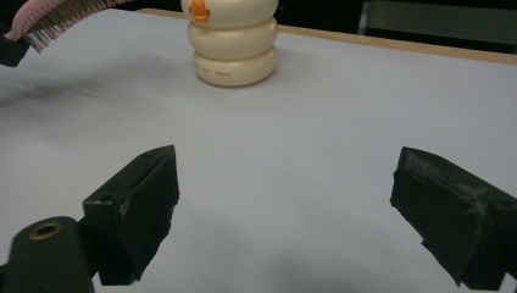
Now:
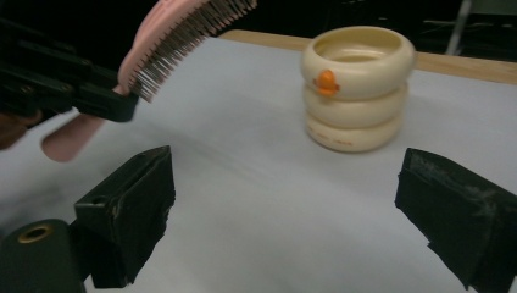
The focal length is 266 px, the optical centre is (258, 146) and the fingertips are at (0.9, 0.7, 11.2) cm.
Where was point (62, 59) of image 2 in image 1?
out of view
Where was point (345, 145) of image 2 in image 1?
[226, 77]
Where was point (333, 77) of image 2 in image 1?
[203, 2]
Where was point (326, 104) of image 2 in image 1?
[204, 34]
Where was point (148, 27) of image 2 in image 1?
out of view
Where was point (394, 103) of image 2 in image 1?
[264, 35]
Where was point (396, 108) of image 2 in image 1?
[268, 41]
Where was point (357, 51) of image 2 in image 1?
out of view
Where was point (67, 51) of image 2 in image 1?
out of view
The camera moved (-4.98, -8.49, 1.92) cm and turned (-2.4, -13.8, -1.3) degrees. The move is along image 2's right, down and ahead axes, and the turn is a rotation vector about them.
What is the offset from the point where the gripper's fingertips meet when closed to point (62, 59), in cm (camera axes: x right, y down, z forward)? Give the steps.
Match in image 1: out of view, so can't triangulate
Depth by eye ≈ 20.9 cm
Right of the camera = (x - centre x) · depth / focal length = (62 - 258) · 20.9 / 266 = -15.4 cm
Down from the camera = (y - centre y) · depth / focal length = (59 - 146) · 20.9 / 266 = -6.8 cm
From the fingertips = (right, down, depth) - fingertips = (-15.4, -6.8, 20.9) - (0.9, 0.7, 11.2) = (-16.3, -7.5, 9.7) cm
Would closing now pinch that exact spot? no
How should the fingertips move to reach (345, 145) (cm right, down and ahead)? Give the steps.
Match in image 1: (226, 77)
Lens distortion: small
Without the rotation = (226, 77) rotated by (2.4, 13.8, 1.3) degrees = (292, 65)
Shift in y = 65 - 145 = -80 px
Pixels from centre = 65 - 146 = -81 px
Depth = (focal length · move down - pixels from centre · move ahead) / shift = (266 · (-8.49) - (-81) · 1.92) / (-80) = (-2258.34 - (-155.52)) / (-80) = -2102.82 / (-80) = 26.3 cm
Right of the camera ≈ 8.7 cm
Down from the camera ≈ 0.0 cm
From the fingertips = (right, down, depth) - fingertips = (8.7, 0.0, 26.3) - (0.9, 0.7, 11.2) = (7.8, -0.7, 15.1) cm
Would closing now pinch that exact spot? no
